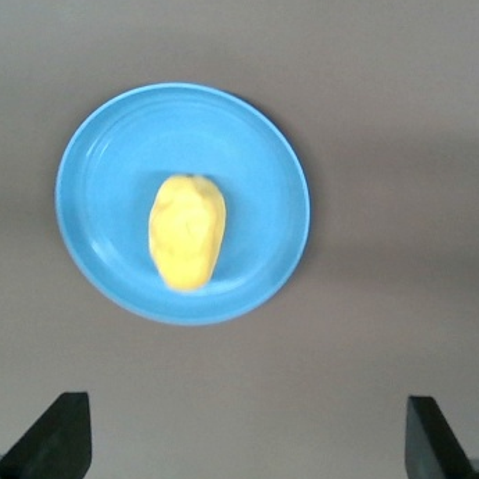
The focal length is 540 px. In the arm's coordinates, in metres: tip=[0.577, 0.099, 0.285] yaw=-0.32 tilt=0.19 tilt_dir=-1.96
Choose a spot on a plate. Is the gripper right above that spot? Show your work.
Plate: at (258, 182)
Going straight down, the gripper lands at: (275, 185)
Offset right in the image ≈ -0.013 m
Offset up in the image ≈ 0.002 m
Image right, in the arm's axes = (cos(yaw), sin(yaw)) = (cos(-0.32), sin(-0.32)) = (0.949, -0.315)
Image up, in the arm's axes = (-sin(yaw), cos(yaw)) = (0.315, 0.949)
Move = offset right * image right + offset up * image up = -0.013 * (0.949, -0.315) + 0.002 * (0.315, 0.949) = (-0.012, 0.006) m
New position = tip + move = (0.577, 0.099) + (-0.012, 0.006) = (0.565, 0.105) m
Distance to move = sqrt((-0.012)^2 + 0.006^2) = 0.013 m
Lined up (within 0.02 m)? 0.013 < 0.02, so yes
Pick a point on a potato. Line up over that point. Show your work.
Potato: at (186, 231)
Going straight down, the gripper lands at: (275, 185)
Offset right in the image ≈ -0.064 m
Offset up in the image ≈ -0.023 m
Image right, in the arm's axes = (cos(yaw), sin(yaw)) = (cos(-0.32), sin(-0.32)) = (0.949, -0.315)
Image up, in the arm's axes = (-sin(yaw), cos(yaw)) = (0.315, 0.949)
Move = offset right * image right + offset up * image up = -0.064 * (0.949, -0.315) + (-0.023) * (0.315, 0.949) = (-0.068, -0.002) m
New position = tip + move = (0.577, 0.099) + (-0.068, -0.002) = (0.509, 0.097) m
Distance to move = sqrt((-0.068)^2 + (-0.002)^2) = 0.068 m
Lined up before moving (within 0.02 m)? 0.068 >= 0.02, so no
